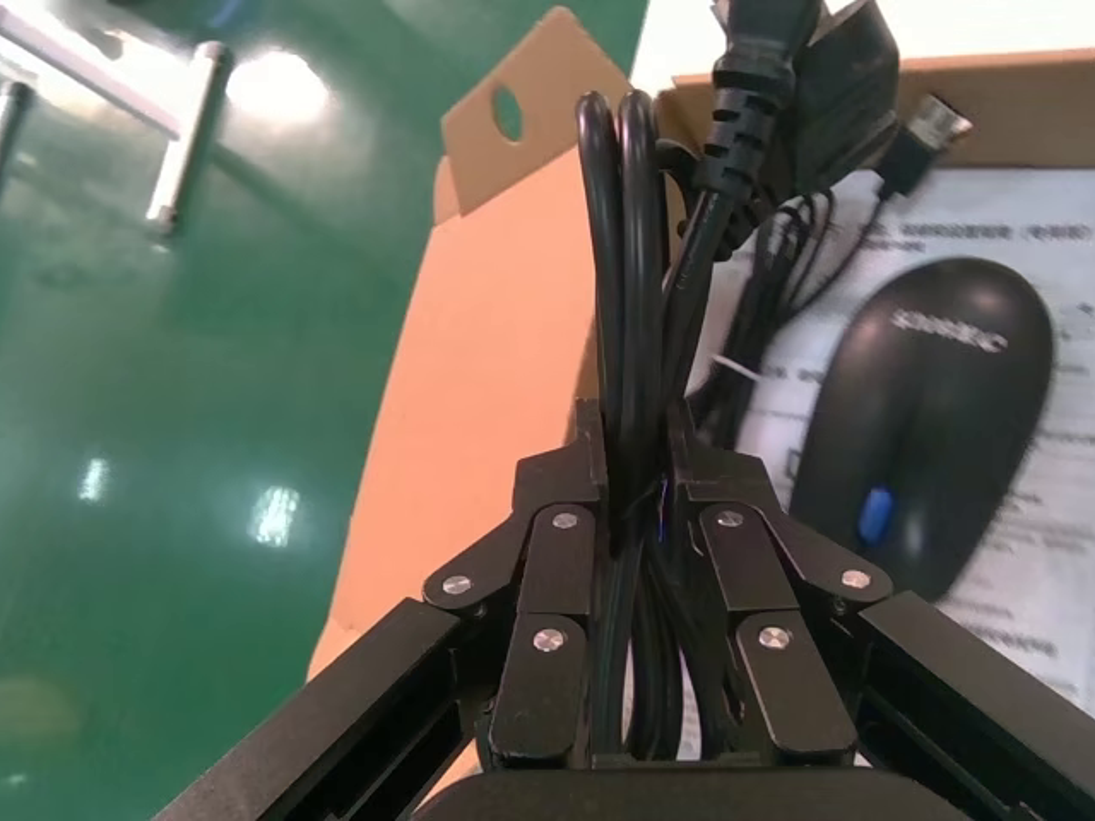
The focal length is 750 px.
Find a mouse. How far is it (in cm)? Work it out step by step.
Position in the image: (938, 402)
Opposite edges: (828, 371), (1021, 458)
Span in pixels = sqrt((1021 - 828)^2 + (458 - 371)^2) = 212 px
Physical span: about 6.0 cm
Depth = focal length * physical span / span in pixels = 750 * 6.0 / 212 = 21.2 cm
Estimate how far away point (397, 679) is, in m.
0.092
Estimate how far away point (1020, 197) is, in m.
0.237
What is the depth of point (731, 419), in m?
0.262
